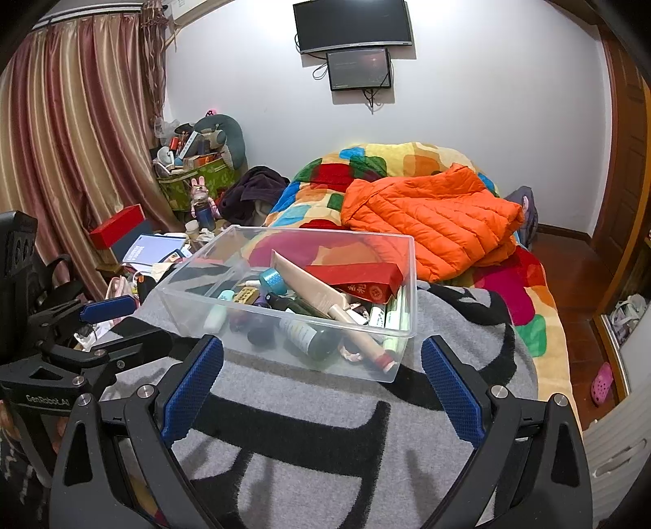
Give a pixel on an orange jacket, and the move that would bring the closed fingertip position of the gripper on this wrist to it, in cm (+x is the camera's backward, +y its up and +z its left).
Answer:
(427, 212), offset (-39.8, 16.9, -24.6)

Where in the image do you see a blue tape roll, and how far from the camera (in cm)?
[274, 281], 29.5 cm

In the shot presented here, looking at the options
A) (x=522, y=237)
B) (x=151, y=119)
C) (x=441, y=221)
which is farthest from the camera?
(x=151, y=119)

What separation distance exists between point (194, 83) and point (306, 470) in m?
2.430

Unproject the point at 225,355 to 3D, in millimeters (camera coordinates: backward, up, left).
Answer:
(-247, -92, 102)

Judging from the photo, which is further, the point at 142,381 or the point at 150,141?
the point at 150,141

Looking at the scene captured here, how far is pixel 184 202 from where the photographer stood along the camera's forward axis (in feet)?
5.655

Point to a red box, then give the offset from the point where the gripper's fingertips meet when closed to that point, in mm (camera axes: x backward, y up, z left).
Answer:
(362, 281), offset (-138, 24, -45)

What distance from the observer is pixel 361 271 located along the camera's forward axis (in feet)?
0.937

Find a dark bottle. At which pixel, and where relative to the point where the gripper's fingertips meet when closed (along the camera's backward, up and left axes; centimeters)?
(307,336), offset (-6.7, -1.6, 1.1)

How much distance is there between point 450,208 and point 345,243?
1.179 ft

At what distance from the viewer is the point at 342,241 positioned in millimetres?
316

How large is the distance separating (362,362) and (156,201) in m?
2.021

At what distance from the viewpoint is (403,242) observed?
292 millimetres

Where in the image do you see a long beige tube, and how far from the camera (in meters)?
[313,289], 0.276 meters

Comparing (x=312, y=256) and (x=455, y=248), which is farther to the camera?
(x=455, y=248)

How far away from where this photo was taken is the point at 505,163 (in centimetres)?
130.8

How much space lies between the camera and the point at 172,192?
1688 mm

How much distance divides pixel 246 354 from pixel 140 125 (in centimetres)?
217.8

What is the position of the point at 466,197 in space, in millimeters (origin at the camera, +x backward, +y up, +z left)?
(-577, 197, -397)

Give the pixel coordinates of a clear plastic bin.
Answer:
[409, 285]

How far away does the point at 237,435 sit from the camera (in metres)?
0.169

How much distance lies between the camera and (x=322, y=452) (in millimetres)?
156
